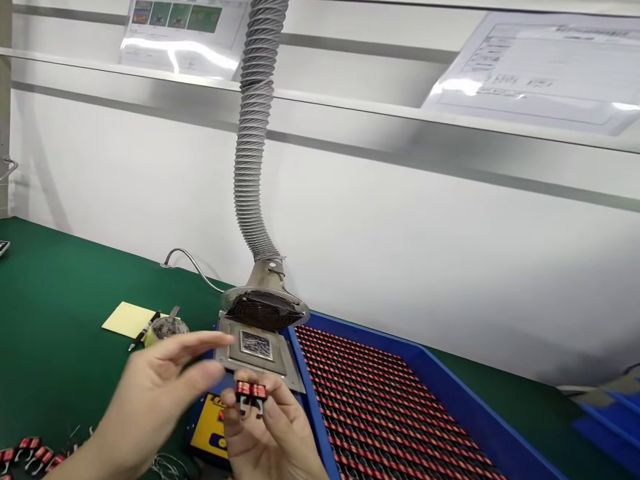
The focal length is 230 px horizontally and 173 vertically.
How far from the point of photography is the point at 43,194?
531 mm

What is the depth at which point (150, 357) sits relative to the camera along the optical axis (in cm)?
14.7

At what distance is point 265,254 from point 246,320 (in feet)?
0.742

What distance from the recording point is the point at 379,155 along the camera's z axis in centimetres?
74.4

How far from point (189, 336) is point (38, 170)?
1.062 metres

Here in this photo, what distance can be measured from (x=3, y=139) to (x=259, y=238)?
97.2cm

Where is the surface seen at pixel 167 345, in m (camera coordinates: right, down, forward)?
(-0.108, 0.116, 0.157)

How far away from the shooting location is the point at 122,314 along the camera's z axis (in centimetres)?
39.1

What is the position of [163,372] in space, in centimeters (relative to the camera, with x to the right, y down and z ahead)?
(-11.2, 14.7, 15.8)

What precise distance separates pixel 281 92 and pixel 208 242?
60.2cm

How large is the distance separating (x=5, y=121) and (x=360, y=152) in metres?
1.101

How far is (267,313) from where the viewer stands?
488 mm

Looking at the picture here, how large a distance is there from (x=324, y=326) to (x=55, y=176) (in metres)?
1.159

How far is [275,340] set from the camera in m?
0.478

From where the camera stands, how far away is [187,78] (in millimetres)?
506

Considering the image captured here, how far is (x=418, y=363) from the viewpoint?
0.828 m

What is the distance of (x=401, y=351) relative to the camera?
2.758ft

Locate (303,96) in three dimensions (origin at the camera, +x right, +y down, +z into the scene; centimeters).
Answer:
(-2.7, -44.9, 59.1)
